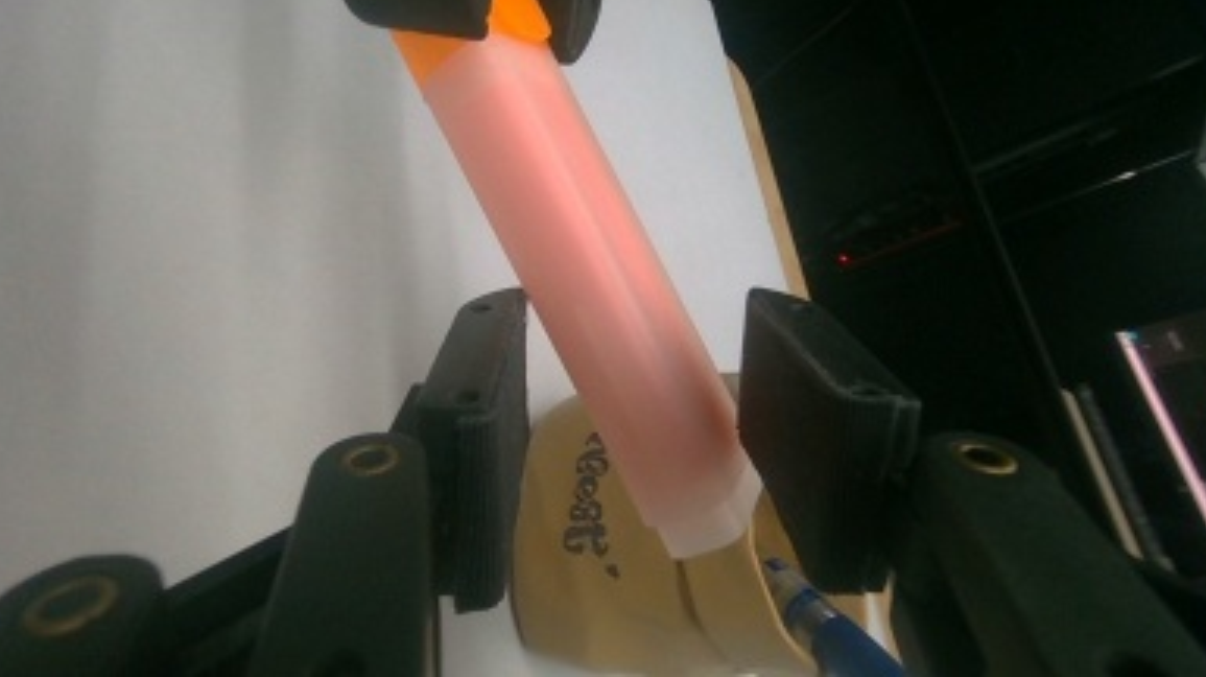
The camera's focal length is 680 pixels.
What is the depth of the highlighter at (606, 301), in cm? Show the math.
True size ≈ 8.2 cm
Endpoints: (477, 43), (728, 544)
Size in pixels = √((728 - 477)² + (544 - 43)²) = 560 px
Distance from the camera = focal length · true size / size in pixels = 680 · 8.2 / 560 = 10.0 cm
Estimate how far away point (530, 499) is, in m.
0.19
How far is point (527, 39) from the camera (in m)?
0.10
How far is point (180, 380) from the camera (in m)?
0.14
